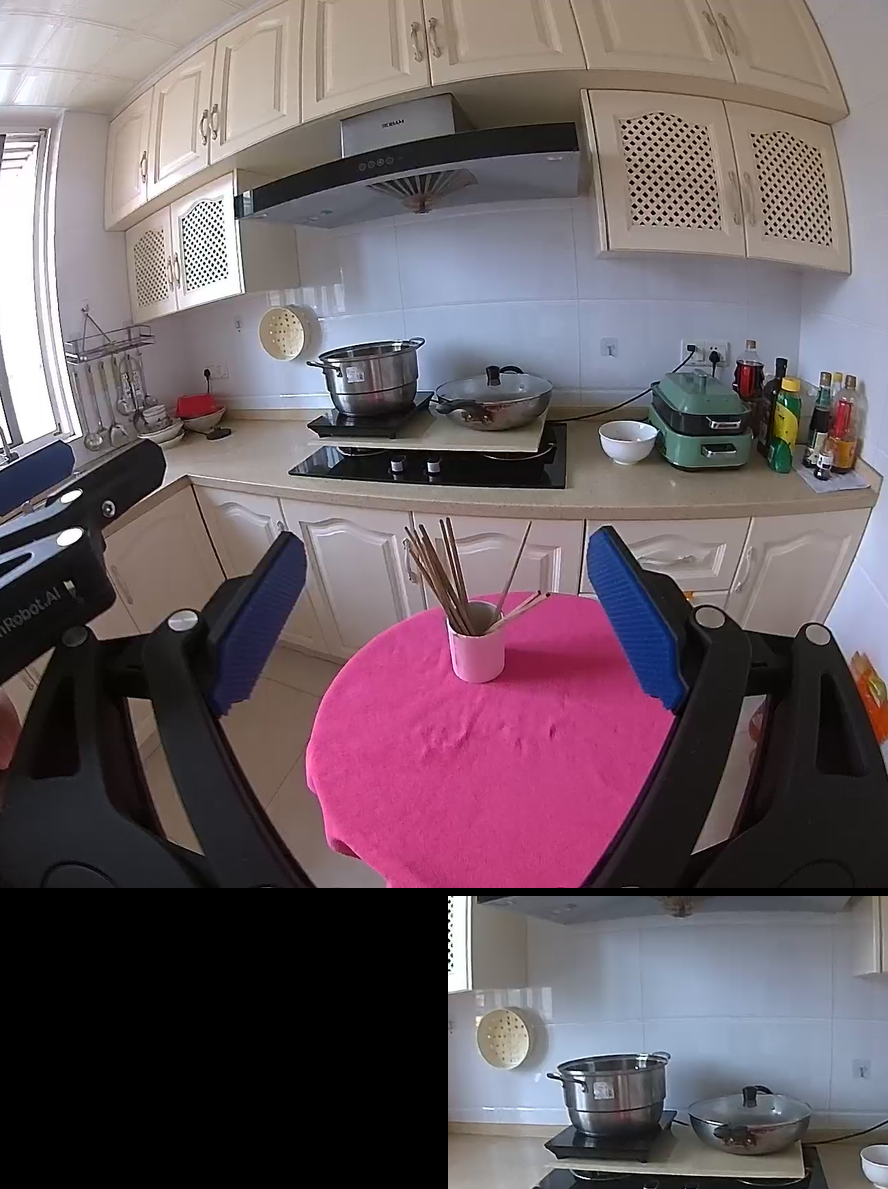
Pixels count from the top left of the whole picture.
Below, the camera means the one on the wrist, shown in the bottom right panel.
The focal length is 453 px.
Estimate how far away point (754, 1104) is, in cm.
117.0
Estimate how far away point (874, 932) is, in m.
0.97
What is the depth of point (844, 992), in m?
1.32
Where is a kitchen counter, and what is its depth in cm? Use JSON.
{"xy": [488, 1163], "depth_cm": 129.9}
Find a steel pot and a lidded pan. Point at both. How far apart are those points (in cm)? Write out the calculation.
Steel pot: at (617, 1097), depth: about 110.3 cm
Lidded pan: at (751, 1120), depth: about 111.0 cm
Difference in the image plane: about 33.6 cm
Depth difference = 111.0 - 110.3 = 0.7 cm
Distance = sqrt(difference in the image plane^2 + depth difference^2) = sqrt(33.6^2 + 0.7^2) = 33.6 cm
